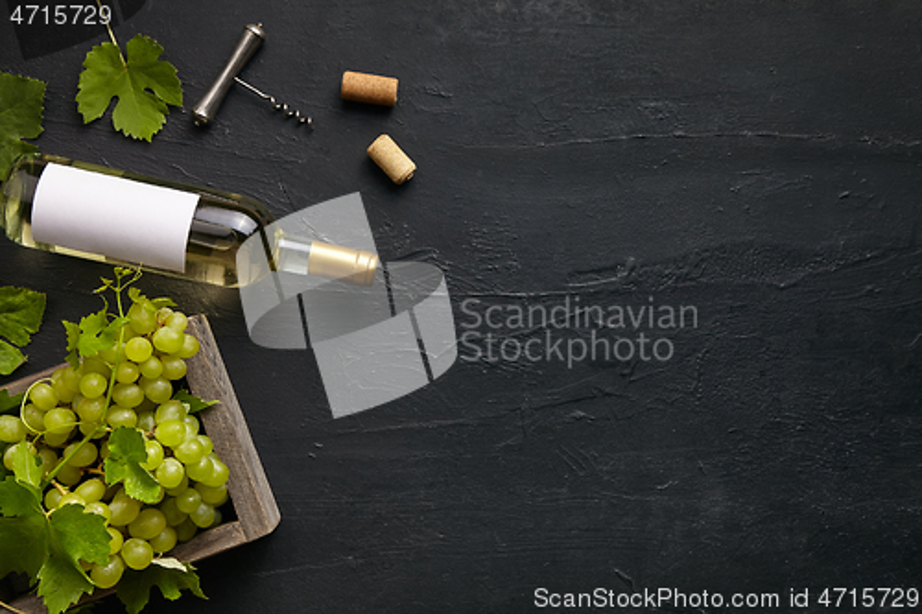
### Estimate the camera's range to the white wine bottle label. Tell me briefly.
681 mm from the camera.

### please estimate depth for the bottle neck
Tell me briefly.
Roughly 704 mm from the viewpoint.

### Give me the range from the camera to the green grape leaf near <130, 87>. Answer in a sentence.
It's roughly 763 mm from the lens.

